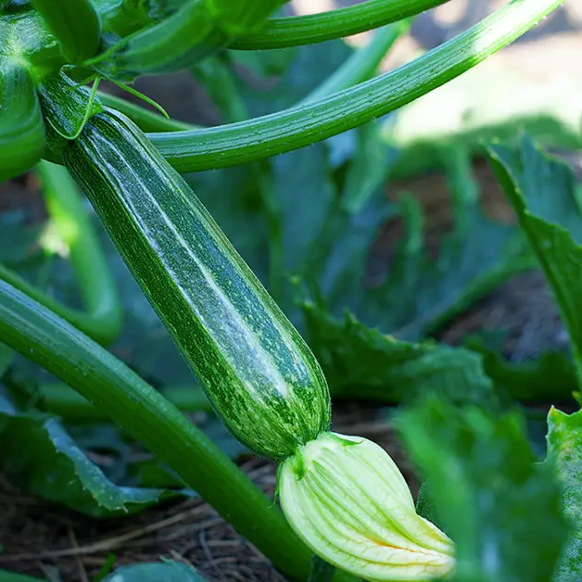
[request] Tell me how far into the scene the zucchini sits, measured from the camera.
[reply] About 594mm
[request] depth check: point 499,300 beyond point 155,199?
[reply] Yes
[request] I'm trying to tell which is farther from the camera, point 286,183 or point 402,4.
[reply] Point 286,183
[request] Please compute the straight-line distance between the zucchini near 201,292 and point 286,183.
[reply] About 383mm
